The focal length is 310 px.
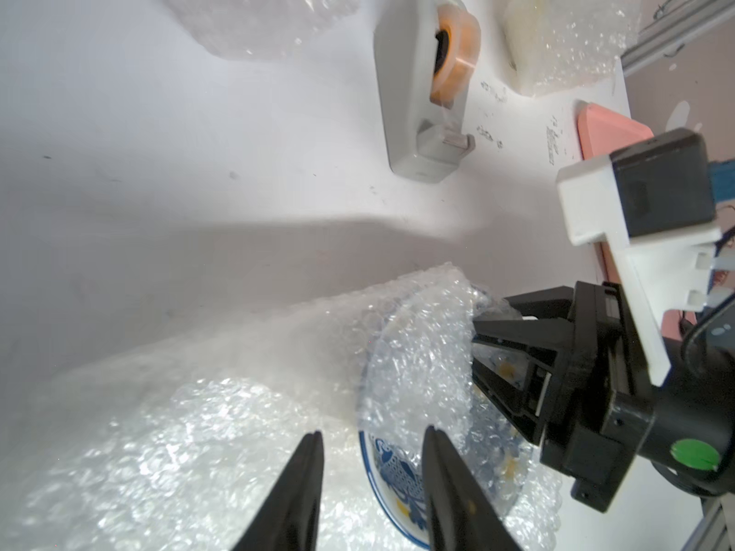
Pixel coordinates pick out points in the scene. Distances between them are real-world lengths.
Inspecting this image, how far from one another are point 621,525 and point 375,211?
41.3 centimetres

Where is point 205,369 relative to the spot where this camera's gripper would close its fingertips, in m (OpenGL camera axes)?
(-0.079, 0.007, -0.054)

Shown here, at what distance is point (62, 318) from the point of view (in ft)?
0.414

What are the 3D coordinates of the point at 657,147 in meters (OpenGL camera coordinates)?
(0.104, 0.043, -0.108)

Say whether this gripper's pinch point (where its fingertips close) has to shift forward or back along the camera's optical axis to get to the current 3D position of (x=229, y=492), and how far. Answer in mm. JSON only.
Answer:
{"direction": "forward", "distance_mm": 53}

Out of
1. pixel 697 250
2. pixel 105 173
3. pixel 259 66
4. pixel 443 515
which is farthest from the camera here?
pixel 259 66

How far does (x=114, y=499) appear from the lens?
5.05 inches

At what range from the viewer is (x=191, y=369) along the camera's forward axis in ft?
0.482

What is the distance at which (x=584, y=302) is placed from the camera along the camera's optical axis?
0.166 meters

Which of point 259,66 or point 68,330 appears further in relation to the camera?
point 259,66

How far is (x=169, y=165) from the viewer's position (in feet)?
0.497

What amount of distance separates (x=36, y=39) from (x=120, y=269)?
0.318ft

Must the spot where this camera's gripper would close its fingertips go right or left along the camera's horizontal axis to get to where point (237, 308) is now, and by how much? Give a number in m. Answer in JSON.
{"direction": "left", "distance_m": 0.068}

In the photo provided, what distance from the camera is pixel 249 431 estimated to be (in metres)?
0.154

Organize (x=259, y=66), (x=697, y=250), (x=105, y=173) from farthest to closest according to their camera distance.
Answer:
(x=259, y=66) → (x=105, y=173) → (x=697, y=250)

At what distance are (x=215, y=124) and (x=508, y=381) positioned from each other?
0.702 feet

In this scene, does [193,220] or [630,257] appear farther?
[193,220]

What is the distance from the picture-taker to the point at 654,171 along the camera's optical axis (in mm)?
109

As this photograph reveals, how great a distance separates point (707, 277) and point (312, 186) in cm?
18.7

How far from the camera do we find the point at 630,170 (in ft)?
0.369

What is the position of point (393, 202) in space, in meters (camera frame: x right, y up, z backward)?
(0.019, 0.049, -0.220)

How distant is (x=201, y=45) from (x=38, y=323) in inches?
5.73

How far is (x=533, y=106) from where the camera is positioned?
1.141 ft

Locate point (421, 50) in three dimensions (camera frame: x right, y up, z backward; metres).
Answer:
(0.035, 0.137, -0.198)

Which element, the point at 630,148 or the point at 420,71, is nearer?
the point at 630,148

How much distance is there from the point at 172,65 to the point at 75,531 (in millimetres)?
195

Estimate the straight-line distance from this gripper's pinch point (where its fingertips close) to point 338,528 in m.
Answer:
0.104
